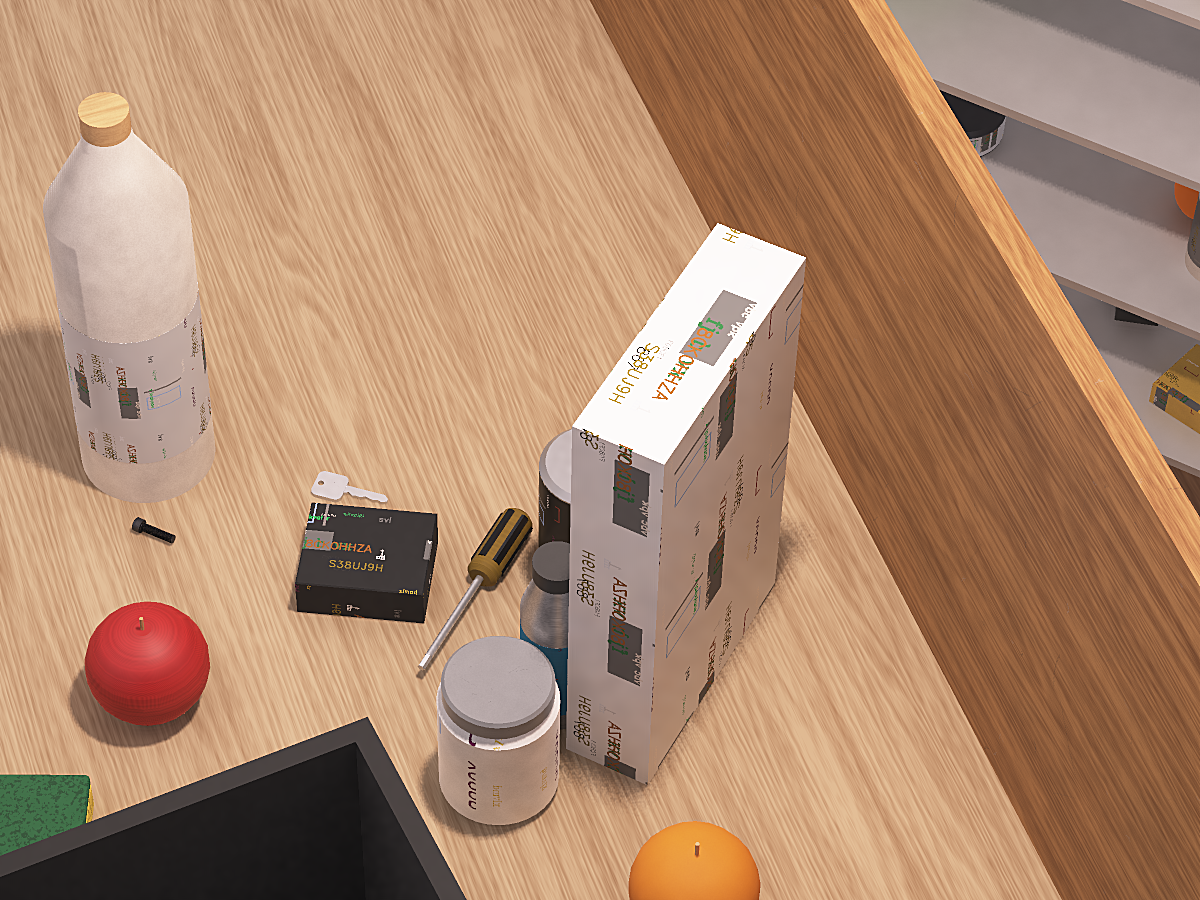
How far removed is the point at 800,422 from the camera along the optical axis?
2.203m

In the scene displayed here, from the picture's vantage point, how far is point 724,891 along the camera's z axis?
188.8 centimetres

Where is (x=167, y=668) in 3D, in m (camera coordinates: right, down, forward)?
(-0.261, 0.132, 1.986)

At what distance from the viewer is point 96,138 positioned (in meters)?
1.936

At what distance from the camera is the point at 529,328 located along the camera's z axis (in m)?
2.253

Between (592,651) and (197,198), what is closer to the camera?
(592,651)

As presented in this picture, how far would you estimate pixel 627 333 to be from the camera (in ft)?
7.389

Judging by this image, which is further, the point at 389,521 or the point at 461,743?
the point at 389,521

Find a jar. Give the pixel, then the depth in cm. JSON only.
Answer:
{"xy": [498, 730], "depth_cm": 191.3}

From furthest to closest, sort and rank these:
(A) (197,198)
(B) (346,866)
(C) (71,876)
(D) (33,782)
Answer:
(A) (197,198), (D) (33,782), (B) (346,866), (C) (71,876)

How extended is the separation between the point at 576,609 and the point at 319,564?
9.12 inches

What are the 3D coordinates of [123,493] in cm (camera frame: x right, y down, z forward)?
(-31.0, 2.8, 214.2)

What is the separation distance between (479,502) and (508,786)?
0.856 ft

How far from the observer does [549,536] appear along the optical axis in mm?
2041

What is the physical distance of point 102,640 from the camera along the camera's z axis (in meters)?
1.995

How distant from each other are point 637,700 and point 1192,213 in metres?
1.165

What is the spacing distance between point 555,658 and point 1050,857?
318 millimetres

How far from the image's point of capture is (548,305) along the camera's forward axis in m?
2.268
